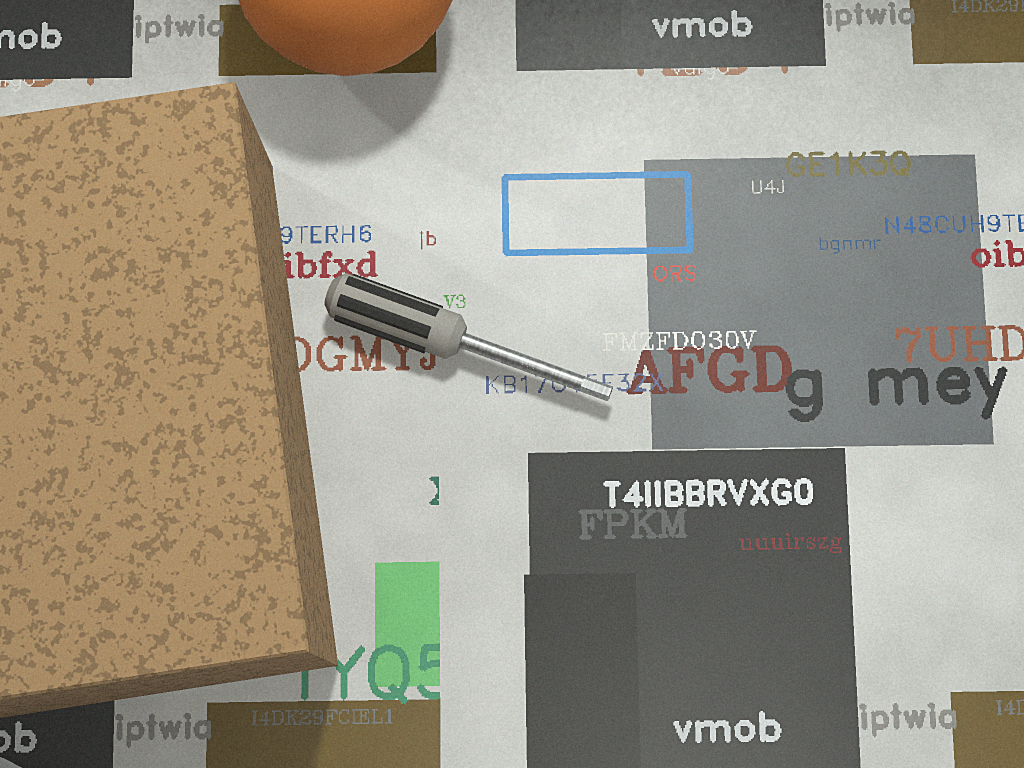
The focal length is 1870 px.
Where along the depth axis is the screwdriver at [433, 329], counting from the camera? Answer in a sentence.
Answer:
Its depth is about 60.8cm.
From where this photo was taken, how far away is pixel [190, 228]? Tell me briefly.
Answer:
Roughly 54.7cm from the viewpoint.
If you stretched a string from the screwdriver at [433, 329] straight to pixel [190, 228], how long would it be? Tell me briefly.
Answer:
9.6cm or so.
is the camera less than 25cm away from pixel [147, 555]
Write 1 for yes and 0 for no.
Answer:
0
